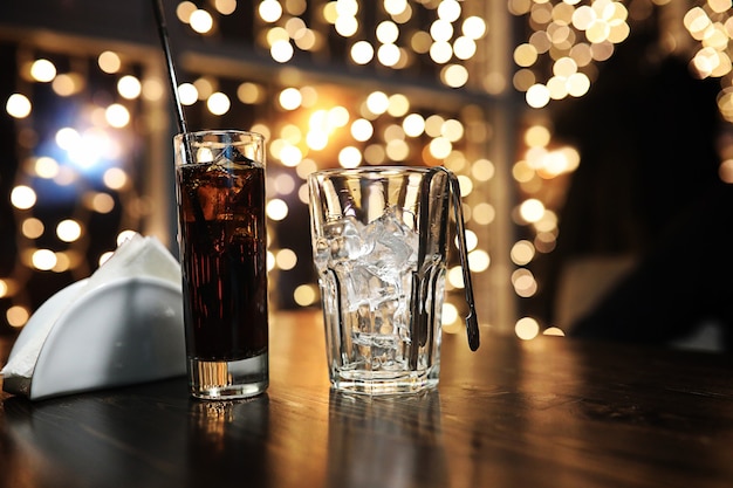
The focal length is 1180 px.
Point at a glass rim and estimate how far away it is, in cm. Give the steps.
Pixel: (375, 171)
Opposite edges: (309, 174), (443, 169)
Apparent size = sqrt((443 - 309)^2 + (174 - 169)^2) = 134 px
Real size: about 7.9 cm
Distance from the camera = focal length * real size / apparent size = 1180 * 7.9 / 134 = 69.6 cm
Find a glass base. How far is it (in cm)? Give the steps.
Pixel: (383, 382)
Opposite edges: (331, 382), (437, 382)
Apparent size = 437 - 331 = 106 px
Real size: about 6.2 cm
Distance from the camera = focal length * real size / apparent size = 1180 * 6.2 / 106 = 69.0 cm
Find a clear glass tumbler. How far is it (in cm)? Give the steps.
Pixel: (223, 261)
Opposite edges: (218, 132), (230, 397)
Apparent size = sqrt((230 - 218)^2 + (397 - 132)^2) = 265 px
Real size: about 15.4 cm
Distance from the camera = focal length * real size / apparent size = 1180 * 15.4 / 265 = 68.6 cm
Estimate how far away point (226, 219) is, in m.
0.691
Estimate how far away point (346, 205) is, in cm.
71.1
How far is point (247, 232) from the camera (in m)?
0.699
